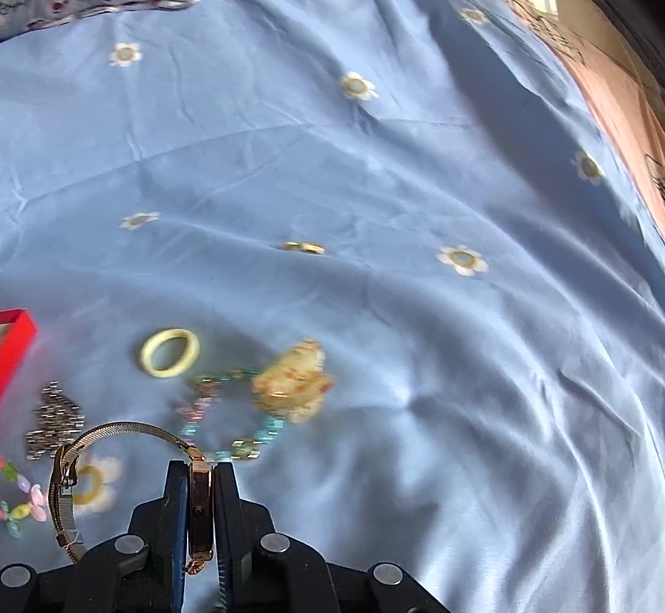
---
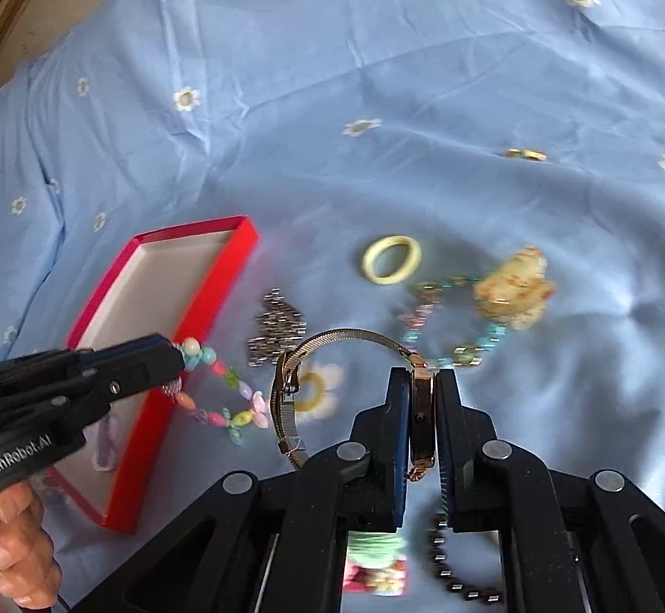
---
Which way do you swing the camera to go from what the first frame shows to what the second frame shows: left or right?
Left
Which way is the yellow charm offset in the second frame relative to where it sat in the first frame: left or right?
Right
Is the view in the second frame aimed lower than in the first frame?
Yes
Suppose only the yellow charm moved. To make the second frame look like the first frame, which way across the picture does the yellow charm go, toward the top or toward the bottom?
Toward the bottom
